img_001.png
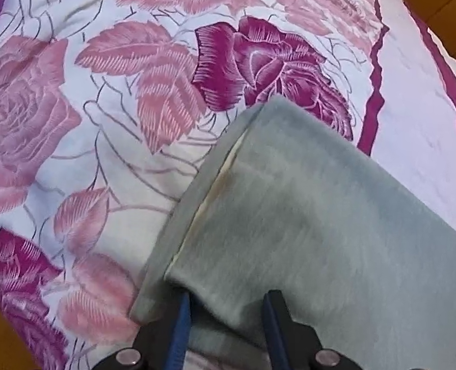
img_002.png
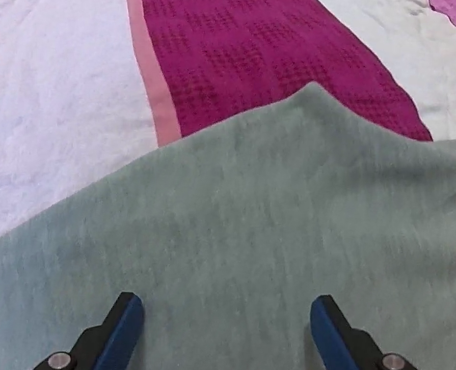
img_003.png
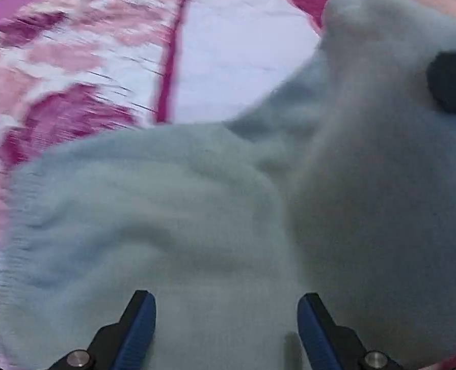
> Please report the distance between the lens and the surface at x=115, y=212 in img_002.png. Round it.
Its depth is about 13 cm.
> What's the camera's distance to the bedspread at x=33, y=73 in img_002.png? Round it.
Somewhere near 18 cm.
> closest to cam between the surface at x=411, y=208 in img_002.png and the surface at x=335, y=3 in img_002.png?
The surface at x=411, y=208 in img_002.png, it seems.
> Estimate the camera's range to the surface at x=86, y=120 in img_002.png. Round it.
Approximately 16 cm.
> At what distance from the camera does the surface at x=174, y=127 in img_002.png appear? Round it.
It's 16 cm away.
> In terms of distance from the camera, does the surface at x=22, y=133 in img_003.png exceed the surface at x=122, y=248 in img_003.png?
Yes
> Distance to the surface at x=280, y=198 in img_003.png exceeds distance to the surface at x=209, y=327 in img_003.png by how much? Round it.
4 cm, approximately.
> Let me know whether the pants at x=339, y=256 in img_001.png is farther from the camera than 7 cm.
Yes
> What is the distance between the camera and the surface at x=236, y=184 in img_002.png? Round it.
Maybe 13 cm.
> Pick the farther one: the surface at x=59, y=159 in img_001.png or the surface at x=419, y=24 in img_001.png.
The surface at x=419, y=24 in img_001.png is farther.
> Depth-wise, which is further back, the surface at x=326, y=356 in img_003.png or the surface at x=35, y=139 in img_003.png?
The surface at x=35, y=139 in img_003.png is more distant.
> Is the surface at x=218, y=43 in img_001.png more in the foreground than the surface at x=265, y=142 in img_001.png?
No
